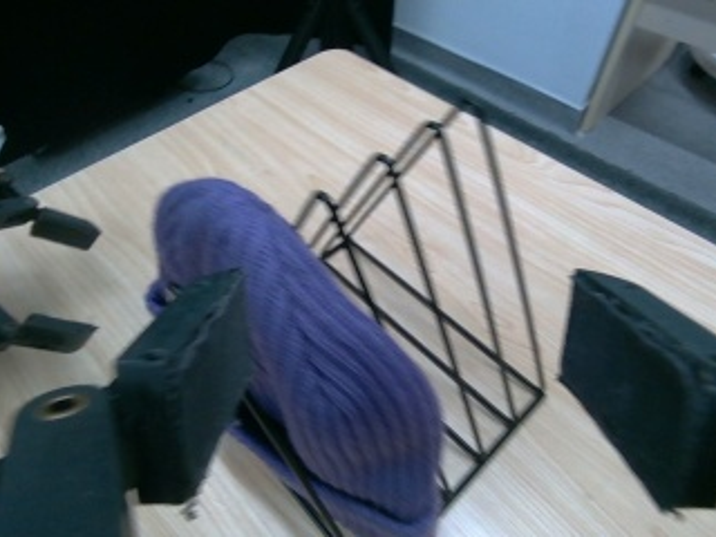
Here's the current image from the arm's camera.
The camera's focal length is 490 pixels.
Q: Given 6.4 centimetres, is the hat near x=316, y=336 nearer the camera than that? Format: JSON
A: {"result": false}
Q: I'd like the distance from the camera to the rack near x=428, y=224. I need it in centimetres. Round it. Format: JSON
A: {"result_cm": 41}
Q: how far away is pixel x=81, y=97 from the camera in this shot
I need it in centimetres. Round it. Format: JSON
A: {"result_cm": 138}
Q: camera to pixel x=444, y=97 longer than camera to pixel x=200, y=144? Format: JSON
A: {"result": true}
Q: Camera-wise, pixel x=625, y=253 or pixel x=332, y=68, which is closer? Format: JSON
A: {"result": "pixel x=625, y=253"}
